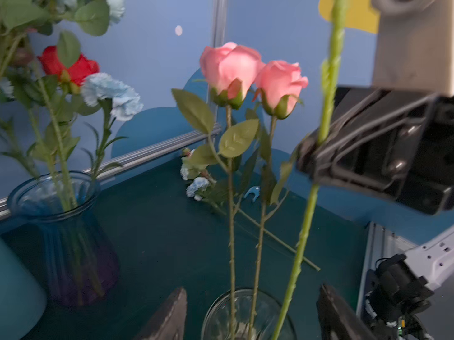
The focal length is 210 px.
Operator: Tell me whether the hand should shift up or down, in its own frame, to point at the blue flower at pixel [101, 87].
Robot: In the gripper frame, pointing straight at the blue flower at pixel [101, 87] requires the gripper to move up.
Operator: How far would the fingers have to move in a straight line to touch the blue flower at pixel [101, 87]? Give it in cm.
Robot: The fingertips are 30.6 centimetres from the blue flower at pixel [101, 87].
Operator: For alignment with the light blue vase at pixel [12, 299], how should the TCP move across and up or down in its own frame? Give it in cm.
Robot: The in-plane displacement from the gripper axis to the light blue vase at pixel [12, 299] amounts to 32.9 centimetres to the left and 19.1 centimetres down.
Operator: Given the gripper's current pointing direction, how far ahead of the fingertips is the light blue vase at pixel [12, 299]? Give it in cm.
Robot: Something like 11.4 centimetres.
